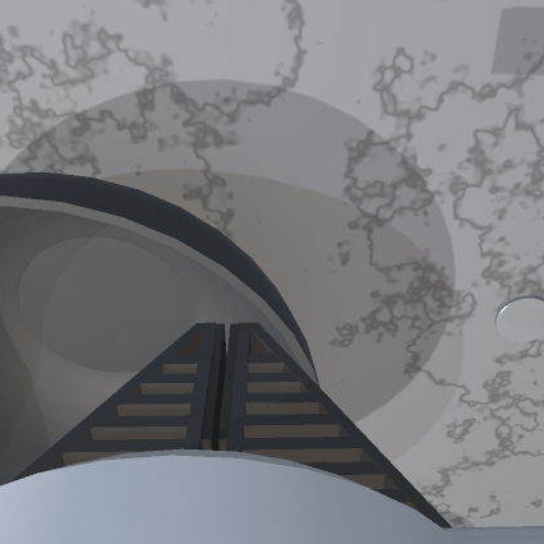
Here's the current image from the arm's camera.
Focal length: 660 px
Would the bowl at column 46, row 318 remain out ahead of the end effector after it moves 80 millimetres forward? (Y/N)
Y
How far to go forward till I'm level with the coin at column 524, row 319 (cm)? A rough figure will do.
12 centimetres
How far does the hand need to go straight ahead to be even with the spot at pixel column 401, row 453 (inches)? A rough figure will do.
5 inches
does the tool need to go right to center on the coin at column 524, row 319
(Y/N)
Y
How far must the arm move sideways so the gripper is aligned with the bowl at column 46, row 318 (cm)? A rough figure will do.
Left by 9 centimetres
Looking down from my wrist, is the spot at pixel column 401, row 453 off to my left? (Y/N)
N
